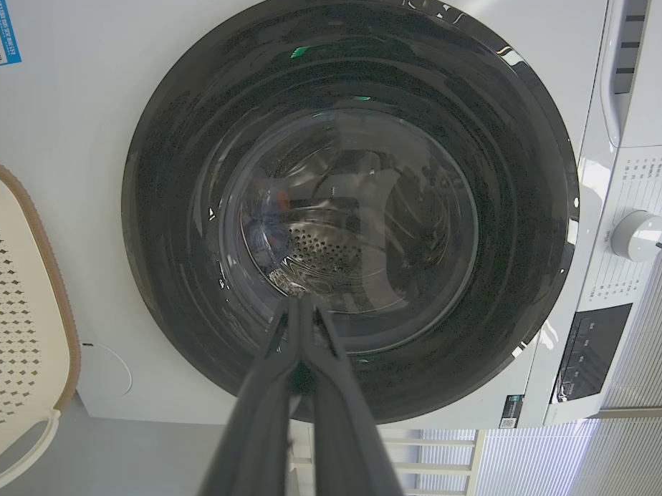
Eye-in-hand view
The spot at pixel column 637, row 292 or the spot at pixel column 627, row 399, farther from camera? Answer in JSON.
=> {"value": "spot at pixel column 627, row 399"}
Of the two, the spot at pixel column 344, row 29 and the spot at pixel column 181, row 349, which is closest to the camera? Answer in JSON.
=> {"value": "spot at pixel column 344, row 29"}
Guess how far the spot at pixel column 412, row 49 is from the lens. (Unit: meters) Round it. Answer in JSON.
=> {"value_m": 0.28}
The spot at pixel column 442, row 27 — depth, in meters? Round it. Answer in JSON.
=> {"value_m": 0.27}
